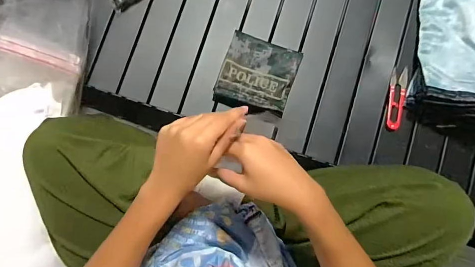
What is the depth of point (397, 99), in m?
0.563
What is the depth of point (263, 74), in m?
0.543
